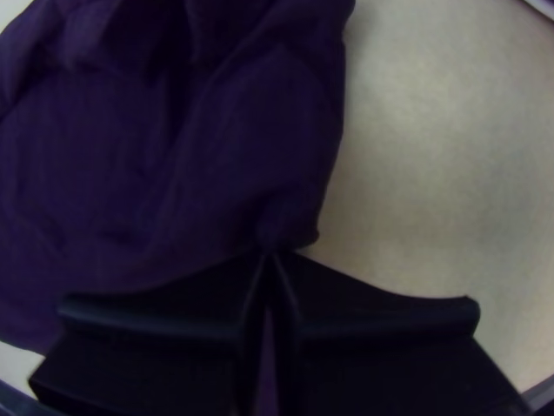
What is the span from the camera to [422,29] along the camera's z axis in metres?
0.13

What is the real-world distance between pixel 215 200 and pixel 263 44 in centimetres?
6.9

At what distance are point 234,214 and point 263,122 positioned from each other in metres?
0.04

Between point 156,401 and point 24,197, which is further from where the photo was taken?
point 24,197

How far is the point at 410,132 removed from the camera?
13.6 cm

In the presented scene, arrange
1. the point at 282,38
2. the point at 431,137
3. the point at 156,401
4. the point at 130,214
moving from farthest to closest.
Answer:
the point at 130,214 > the point at 431,137 > the point at 282,38 > the point at 156,401

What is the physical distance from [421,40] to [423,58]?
0.040ft

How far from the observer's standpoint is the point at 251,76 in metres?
0.11

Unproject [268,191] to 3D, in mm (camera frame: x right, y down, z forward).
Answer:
(-3, -7, 117)

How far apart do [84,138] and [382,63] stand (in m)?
0.18

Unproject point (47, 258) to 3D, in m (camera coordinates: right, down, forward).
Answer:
(-0.166, 0.042, 0.169)

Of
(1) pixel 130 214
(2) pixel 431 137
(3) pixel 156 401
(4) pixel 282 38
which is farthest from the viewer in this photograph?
(1) pixel 130 214

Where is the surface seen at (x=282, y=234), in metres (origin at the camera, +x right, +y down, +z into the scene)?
(0.002, 0.010, 0.118)

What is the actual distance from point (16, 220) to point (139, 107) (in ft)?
0.48

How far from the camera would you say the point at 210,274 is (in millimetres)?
71

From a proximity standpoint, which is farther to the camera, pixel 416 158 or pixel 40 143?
pixel 40 143

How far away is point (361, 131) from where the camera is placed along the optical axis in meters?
0.14

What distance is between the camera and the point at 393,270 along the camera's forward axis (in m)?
0.14

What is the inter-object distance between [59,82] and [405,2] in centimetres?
23.7

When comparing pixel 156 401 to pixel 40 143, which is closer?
pixel 156 401

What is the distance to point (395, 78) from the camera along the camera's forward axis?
0.14 m

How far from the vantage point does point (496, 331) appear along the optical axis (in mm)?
127

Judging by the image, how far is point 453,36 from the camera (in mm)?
130
